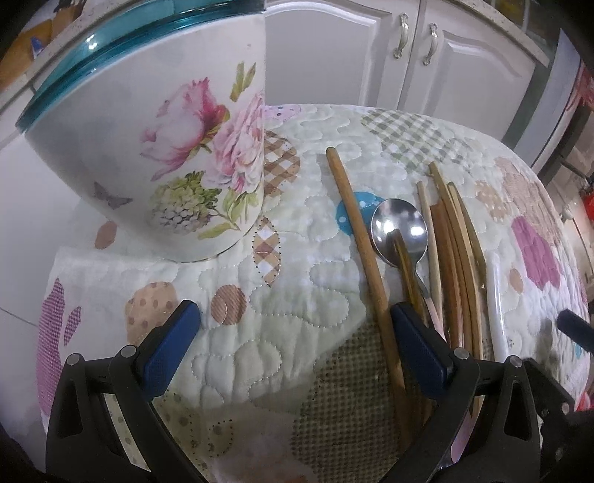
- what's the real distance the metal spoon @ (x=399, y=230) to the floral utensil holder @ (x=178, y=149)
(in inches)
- around 4.6 inches
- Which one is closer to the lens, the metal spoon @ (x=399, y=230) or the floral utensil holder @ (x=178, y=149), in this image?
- the floral utensil holder
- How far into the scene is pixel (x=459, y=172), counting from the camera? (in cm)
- around 16.6 centimetres
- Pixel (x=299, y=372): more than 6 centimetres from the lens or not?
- yep
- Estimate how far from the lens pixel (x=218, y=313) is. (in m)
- around 0.111 metres
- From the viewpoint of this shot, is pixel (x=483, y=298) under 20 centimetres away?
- yep
